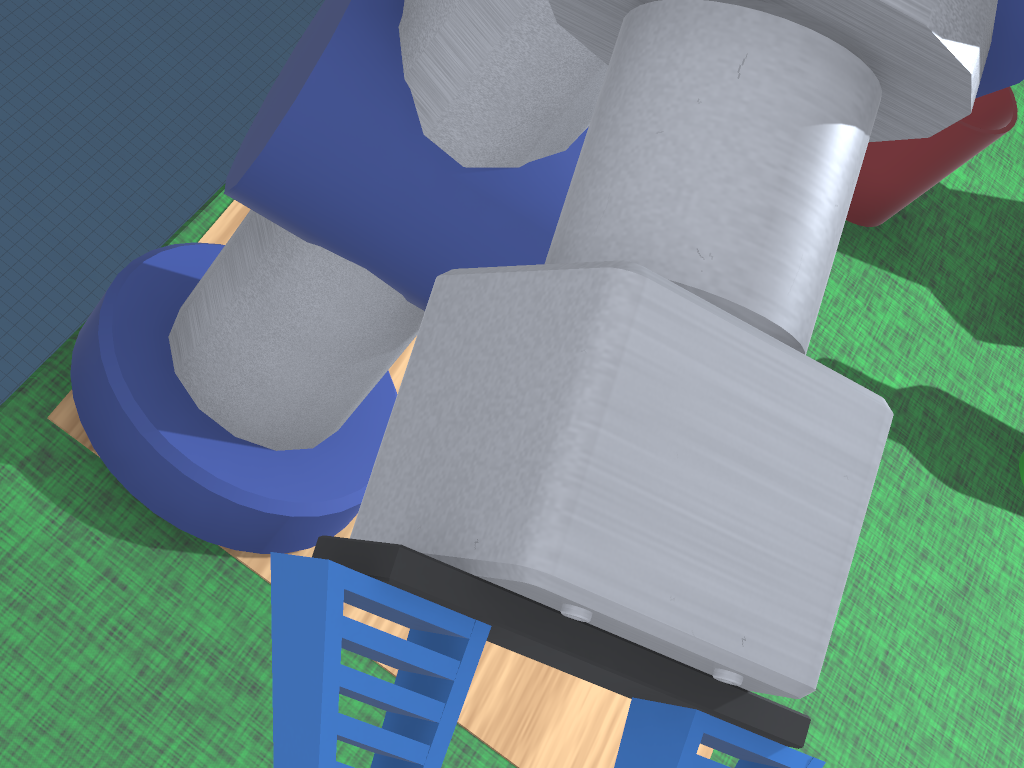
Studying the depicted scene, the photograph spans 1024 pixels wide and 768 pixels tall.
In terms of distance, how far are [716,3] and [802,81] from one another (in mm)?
20

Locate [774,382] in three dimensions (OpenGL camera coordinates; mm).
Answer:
(43, 0, -378)

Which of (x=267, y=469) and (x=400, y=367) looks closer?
(x=267, y=469)

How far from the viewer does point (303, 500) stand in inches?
35.47

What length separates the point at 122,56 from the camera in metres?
2.487

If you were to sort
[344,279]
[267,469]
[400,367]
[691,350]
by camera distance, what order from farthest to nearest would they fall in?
1. [400,367]
2. [267,469]
3. [344,279]
4. [691,350]

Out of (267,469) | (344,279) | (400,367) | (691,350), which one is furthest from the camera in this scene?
(400,367)

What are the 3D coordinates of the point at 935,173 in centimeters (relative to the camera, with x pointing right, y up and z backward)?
(23.2, 11.5, -127.1)

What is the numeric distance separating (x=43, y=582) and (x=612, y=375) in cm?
53.8

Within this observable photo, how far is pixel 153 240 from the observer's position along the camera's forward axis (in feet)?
7.687

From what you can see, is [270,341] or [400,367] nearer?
[270,341]

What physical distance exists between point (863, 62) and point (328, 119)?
0.410m

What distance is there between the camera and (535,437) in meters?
0.361

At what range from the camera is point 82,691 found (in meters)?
0.837

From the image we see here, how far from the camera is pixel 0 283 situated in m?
2.197

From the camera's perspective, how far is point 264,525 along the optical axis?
2.951 feet

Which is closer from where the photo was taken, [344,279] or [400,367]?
[344,279]

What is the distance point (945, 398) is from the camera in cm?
125.0

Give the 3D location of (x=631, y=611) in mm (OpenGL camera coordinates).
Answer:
(19, -35, -361)

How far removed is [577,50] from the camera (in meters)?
0.758

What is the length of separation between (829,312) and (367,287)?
0.456 m

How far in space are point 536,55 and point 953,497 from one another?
20.38 inches

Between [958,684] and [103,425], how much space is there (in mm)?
446
